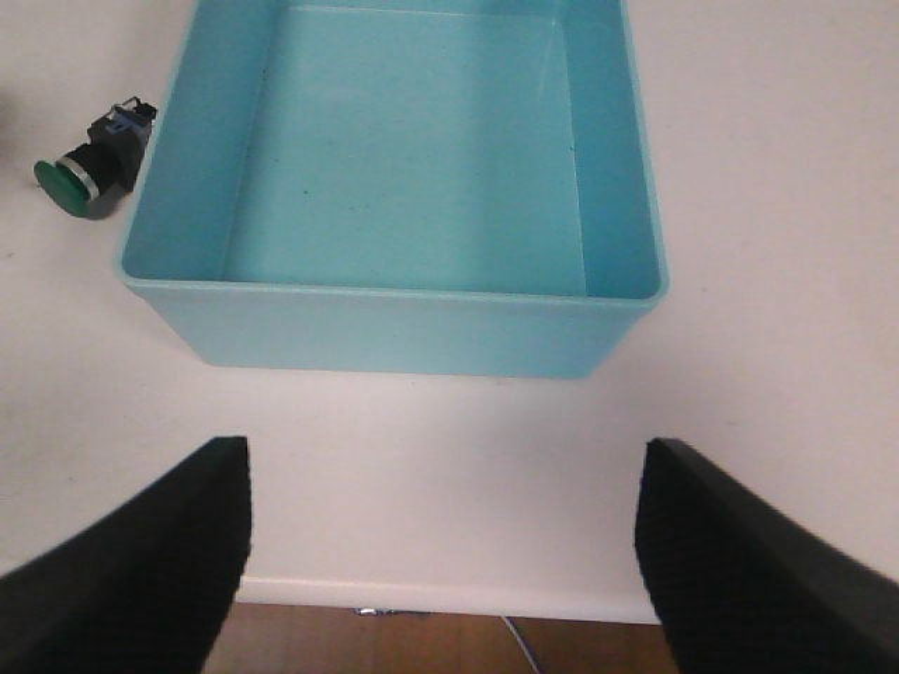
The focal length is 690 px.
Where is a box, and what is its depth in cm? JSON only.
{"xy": [391, 186], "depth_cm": 44.3}
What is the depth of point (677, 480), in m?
0.101
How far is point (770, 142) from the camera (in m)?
0.483
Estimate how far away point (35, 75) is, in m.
0.477
